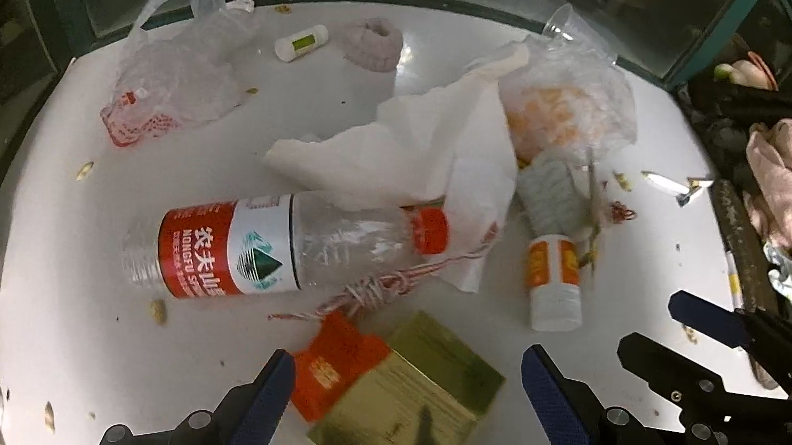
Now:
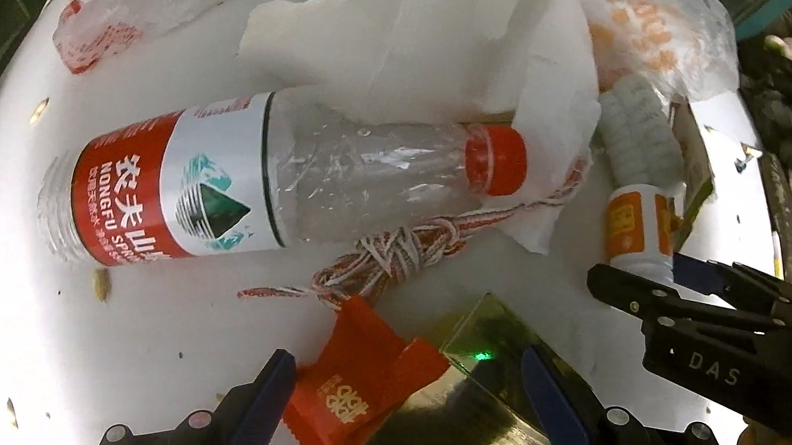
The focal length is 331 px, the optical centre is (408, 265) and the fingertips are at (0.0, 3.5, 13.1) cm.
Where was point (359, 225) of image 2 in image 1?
[344, 274]
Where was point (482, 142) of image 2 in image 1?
[418, 221]
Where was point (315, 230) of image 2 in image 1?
[318, 277]
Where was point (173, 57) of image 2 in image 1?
[206, 146]
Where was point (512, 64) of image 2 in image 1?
[442, 167]
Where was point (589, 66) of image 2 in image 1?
[507, 152]
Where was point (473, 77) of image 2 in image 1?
[414, 179]
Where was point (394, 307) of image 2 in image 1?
[366, 325]
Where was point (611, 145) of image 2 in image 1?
[529, 208]
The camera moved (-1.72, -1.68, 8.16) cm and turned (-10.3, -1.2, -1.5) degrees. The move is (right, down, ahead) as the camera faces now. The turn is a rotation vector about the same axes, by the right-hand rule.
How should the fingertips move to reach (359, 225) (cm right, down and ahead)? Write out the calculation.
In image 1: (344, 274)
Lens distortion: small
With the camera's turn undone = (344, 274) rotated by (10.3, 1.2, 1.5) degrees = (351, 213)
Disparity in y = 213 - 225 = -12 px
Pixels from centre = 213 - 265 = -52 px
Depth = (focal length * move down - pixels from centre * move ahead) / disparity = (331 * (-1.68) - (-52) * 8.16) / (-12) = (-556.08 - (-424.32)) / (-12) = -131.76 / (-12) = 11.0 cm
Right of the camera = (x - centre x) * depth / focal length = (359 - 408) * 11.0 / 331 = -1.6 cm
Down from the camera = (y - centre y) * depth / focal length = (225 - 265) * 11.0 / 331 = -1.3 cm
From the fingertips = (right, down, depth) - fingertips = (-1.6, -1.3, 11.0) - (0.0, 3.5, 13.1) = (-1.6, -4.8, -2.1) cm
Between the fingers? no
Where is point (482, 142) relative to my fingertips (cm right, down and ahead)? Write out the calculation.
In image 1: (418, 221)
Lens distortion: too large to triangulate
Estimated depth ~ 12.3 cm
Right of the camera ~ 3.0 cm
Down from the camera ~ -4.9 cm
From the fingertips = (right, down, depth) - fingertips = (3.0, -4.9, 12.3) - (0.0, 3.5, 13.1) = (3.0, -8.4, -0.8) cm
Between the fingers? no
